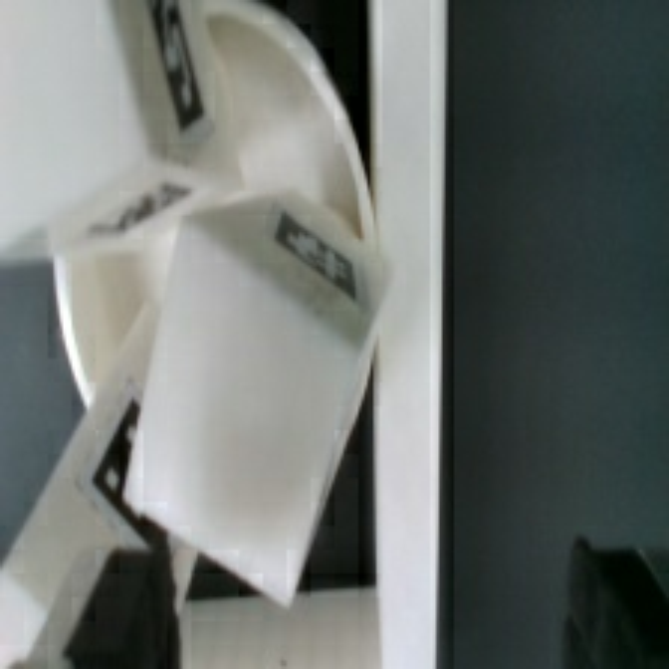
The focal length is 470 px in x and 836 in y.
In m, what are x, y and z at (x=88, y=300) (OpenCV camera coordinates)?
(-0.085, -0.005, 0.159)

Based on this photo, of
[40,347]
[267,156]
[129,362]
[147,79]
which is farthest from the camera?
[40,347]

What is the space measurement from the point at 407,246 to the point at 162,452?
0.083 m

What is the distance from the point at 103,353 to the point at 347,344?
0.109 metres

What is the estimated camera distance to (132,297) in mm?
170

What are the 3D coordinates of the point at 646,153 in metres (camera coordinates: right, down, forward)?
(0.112, -0.036, 0.173)

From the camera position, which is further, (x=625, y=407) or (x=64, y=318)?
(x=625, y=407)

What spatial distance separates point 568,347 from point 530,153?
0.157ft

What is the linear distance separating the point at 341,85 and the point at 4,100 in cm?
10.8

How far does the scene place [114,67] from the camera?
0.258 feet

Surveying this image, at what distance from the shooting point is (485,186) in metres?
0.175

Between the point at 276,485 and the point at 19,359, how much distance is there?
0.487 ft

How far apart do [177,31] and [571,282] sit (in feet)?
0.488

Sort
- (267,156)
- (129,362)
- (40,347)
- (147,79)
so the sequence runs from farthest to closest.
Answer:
(40,347) → (267,156) → (129,362) → (147,79)

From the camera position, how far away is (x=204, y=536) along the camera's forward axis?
0.095 meters

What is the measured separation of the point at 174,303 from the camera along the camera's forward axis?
87 mm

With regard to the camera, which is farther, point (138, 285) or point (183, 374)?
point (138, 285)

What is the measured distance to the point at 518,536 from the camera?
20.4 cm

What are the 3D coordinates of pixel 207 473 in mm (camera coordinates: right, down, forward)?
(-26, 16, 93)

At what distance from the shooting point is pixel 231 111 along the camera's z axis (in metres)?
0.156

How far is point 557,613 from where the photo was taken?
21.2 centimetres

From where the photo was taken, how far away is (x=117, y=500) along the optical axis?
0.396 ft
